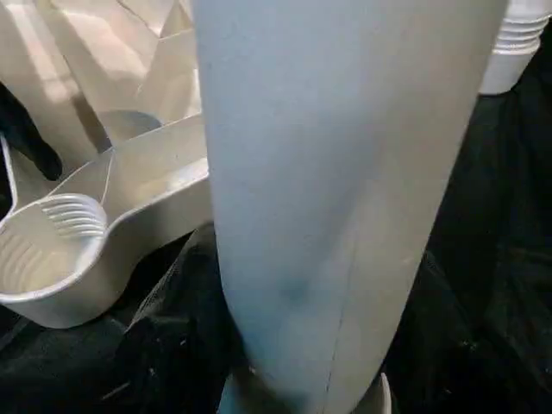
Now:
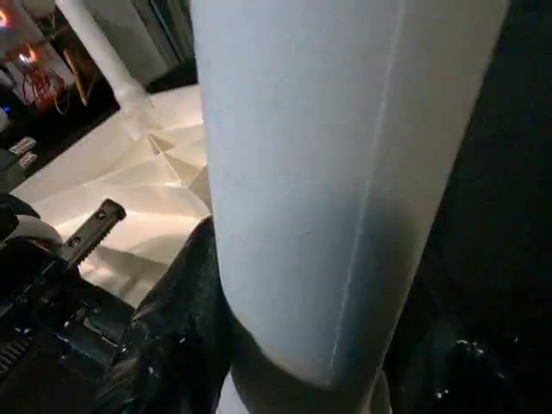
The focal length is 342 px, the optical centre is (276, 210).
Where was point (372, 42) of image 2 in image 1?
out of view
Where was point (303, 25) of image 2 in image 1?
out of view
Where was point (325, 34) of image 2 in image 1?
out of view
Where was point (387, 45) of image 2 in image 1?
out of view
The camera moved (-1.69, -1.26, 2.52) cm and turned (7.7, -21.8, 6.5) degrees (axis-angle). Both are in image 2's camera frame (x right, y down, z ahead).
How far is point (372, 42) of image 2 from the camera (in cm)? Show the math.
In image 1: out of view, so can't triangulate
Depth by eye ≈ 3.9 cm
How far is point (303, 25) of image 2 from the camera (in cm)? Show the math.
In image 1: out of view, so can't triangulate
Depth by eye ≈ 3.9 cm
